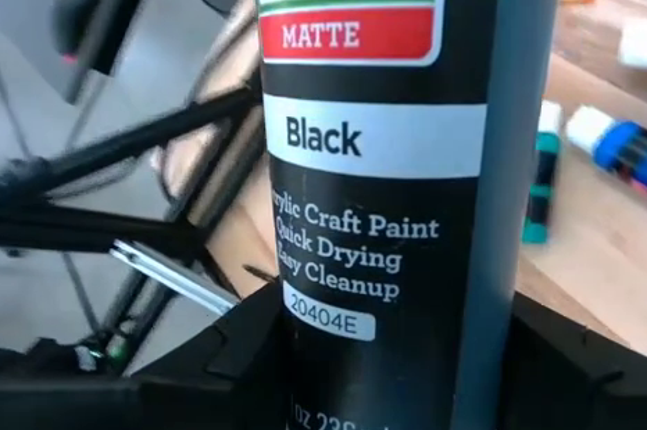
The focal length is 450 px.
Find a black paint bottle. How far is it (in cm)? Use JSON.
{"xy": [407, 42], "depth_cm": 5.4}
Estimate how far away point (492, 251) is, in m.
0.067
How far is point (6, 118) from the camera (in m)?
2.974
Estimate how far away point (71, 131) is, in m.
2.462
